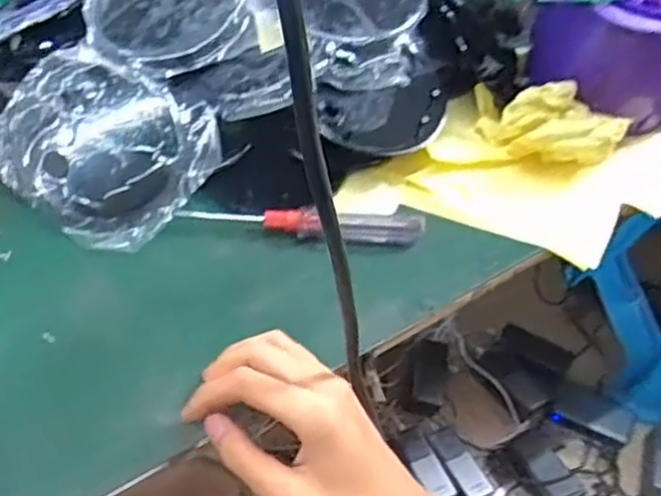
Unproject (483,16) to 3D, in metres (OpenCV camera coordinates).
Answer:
(0.098, -0.155, 0.535)

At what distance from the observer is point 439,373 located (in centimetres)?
128.2

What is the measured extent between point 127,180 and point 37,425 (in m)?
0.17

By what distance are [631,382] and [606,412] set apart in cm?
9.6

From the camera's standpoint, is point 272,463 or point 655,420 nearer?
point 272,463

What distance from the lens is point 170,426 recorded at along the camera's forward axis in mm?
376

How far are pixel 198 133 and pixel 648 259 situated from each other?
1340 mm

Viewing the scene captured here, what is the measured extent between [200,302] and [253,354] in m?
0.08

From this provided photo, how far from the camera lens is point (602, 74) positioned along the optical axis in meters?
0.53

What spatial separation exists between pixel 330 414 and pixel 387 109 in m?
0.25

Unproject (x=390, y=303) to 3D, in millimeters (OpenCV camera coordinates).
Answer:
(34, 37, 453)

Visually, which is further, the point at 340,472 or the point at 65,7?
the point at 65,7

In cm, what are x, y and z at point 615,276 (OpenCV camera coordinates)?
(49.0, 6.3, 136.6)

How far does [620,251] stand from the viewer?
4.523ft

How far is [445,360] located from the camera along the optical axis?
130.6 centimetres

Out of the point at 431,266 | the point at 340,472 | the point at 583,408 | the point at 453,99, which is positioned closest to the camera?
the point at 340,472

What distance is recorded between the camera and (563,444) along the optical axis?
129.1cm

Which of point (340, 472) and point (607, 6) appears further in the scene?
point (607, 6)

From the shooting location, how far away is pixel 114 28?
47.5cm

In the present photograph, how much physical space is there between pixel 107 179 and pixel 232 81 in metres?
0.10

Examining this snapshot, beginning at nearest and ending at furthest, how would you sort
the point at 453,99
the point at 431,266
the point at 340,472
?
the point at 340,472 < the point at 431,266 < the point at 453,99

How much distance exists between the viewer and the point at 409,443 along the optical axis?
1187 millimetres

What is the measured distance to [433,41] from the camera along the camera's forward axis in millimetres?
521
